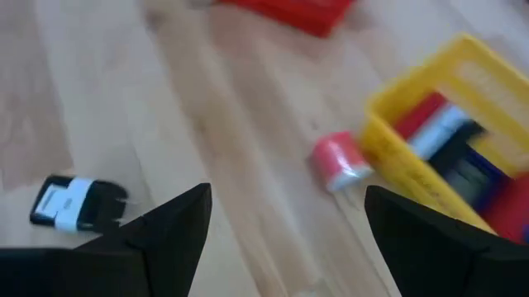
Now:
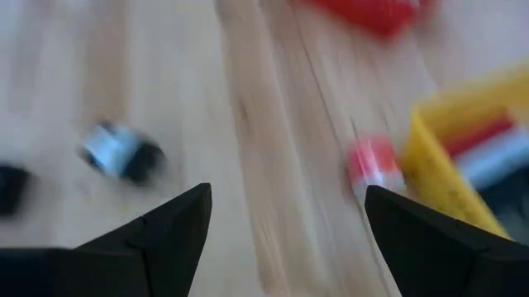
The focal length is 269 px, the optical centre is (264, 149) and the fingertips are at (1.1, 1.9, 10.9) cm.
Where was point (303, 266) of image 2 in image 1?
[297, 269]
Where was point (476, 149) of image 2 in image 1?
[422, 127]
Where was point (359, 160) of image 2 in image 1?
[327, 158]
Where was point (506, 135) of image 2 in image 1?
[442, 109]
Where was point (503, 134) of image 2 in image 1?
[440, 109]
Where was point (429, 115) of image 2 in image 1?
[379, 106]
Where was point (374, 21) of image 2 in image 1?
[311, 18]
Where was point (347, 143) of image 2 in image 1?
[310, 140]
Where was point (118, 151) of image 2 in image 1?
[73, 199]
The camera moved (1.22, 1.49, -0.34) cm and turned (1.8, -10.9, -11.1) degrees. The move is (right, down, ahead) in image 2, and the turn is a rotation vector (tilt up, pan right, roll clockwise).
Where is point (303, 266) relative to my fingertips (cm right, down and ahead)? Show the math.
Same point in image 1: (297, 269)
Lens distortion: small
Without the rotation = (297, 269) rotated by (-1.8, 10.9, 11.1) degrees = (325, 293)
Parallax in y = 293 - 266 = 27 px
Pixels from centre = 293 - 149 = 144 px
Depth = (focal length * move down - pixels from centre * move ahead) / parallax = (269 * 1.49 - 144 * (-0.34)) / 27 = (400.81 - (-48.96)) / 27 = 449.77 / 27 = 16.7 cm
Right of the camera = (x - centre x) * depth / focal length = (303 - 264) * 16.7 / 269 = 2.4 cm
Down from the camera = (y - centre y) * depth / focal length = (266 - 149) * 16.7 / 269 = 7.3 cm
From the fingertips = (right, down, depth) - fingertips = (2.4, 7.3, 16.7) - (1.1, 1.9, 10.9) = (1.3, 5.4, 5.8) cm
Between the fingers? no
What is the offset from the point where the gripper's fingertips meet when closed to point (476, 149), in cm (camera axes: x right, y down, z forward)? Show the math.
Same point in image 1: (422, 127)
Lens distortion: small
Without the rotation = (422, 127) rotated by (-1.8, 10.9, 11.1) degrees = (501, 174)
Parallax in x = 501 - 476 = 25 px
Pixels from centre = 501 - 264 = 237 px
Depth = (focal length * move right - pixels from centre * move ahead) / parallax = (269 * 1.22 - 237 * (-0.34)) / 25 = (328.18 - (-80.58)) / 25 = 408.76 / 25 = 16.4 cm
Right of the camera ~ 13.1 cm
Down from the camera ~ 0.0 cm
From the fingertips = (right, down, depth) - fingertips = (13.1, 0.0, 16.4) - (1.1, 1.9, 10.9) = (12.0, -1.9, 5.5) cm
Between the fingers? no
